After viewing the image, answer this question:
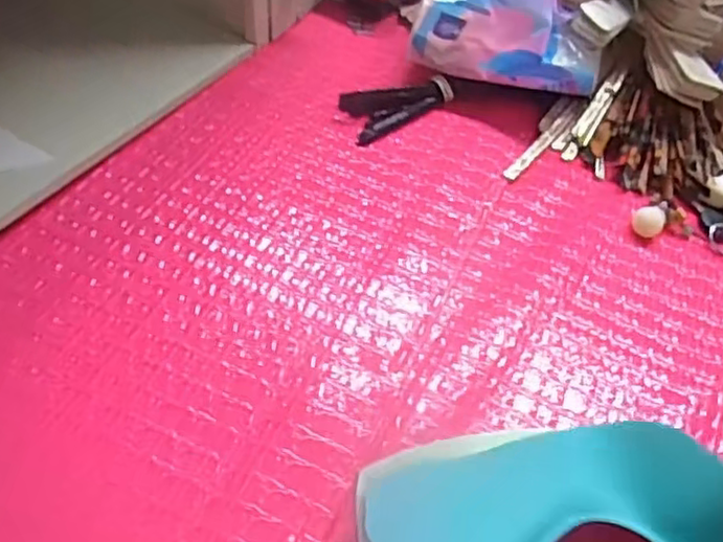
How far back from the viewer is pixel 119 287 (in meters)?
0.43

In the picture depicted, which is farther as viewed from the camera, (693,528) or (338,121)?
(338,121)

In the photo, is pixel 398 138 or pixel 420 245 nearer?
pixel 420 245

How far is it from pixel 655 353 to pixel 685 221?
0.414 ft

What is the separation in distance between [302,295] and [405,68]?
0.26m

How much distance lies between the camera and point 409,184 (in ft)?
1.64

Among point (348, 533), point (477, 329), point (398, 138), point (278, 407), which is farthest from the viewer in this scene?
point (398, 138)

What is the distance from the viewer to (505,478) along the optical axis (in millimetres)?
334

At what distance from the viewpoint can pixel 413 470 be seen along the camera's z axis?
0.34 m

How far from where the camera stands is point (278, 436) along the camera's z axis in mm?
371

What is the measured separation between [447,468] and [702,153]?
332mm

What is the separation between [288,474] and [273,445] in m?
0.02

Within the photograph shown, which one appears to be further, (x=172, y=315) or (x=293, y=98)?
(x=293, y=98)

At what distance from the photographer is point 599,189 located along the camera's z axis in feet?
1.70

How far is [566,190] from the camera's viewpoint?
514mm

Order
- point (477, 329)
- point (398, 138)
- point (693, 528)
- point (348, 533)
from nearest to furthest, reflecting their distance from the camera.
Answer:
point (693, 528)
point (348, 533)
point (477, 329)
point (398, 138)

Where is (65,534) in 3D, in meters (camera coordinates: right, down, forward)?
(-0.145, 0.129, 0.340)

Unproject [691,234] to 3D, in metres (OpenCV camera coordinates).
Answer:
(0.243, -0.027, 0.495)

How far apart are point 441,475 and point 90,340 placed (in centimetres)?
21.7

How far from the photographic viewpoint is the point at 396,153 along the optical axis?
51.9 cm

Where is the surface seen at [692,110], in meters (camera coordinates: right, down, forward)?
(0.257, -0.125, 0.523)

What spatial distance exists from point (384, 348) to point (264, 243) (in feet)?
0.37

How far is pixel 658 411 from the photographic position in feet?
1.31
